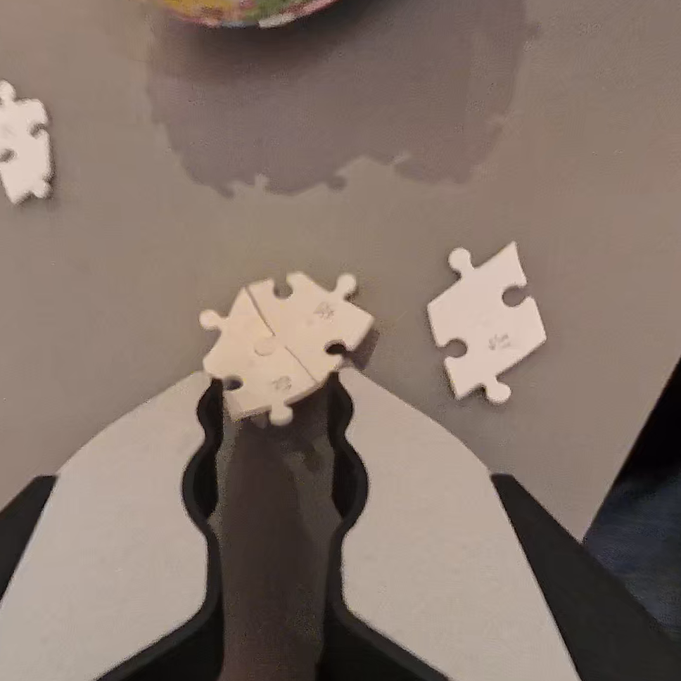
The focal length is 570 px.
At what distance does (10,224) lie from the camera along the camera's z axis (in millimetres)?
187

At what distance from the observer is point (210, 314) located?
164mm

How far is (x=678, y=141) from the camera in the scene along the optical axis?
16.6cm

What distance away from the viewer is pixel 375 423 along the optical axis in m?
0.106

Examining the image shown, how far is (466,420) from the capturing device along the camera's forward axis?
0.493 ft

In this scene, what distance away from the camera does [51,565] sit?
70 millimetres

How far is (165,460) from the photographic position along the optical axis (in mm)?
92

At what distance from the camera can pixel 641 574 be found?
0.233 meters

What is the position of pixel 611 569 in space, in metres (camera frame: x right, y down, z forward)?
(0.112, 0.098, 0.239)

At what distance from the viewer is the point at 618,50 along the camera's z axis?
17.6 cm
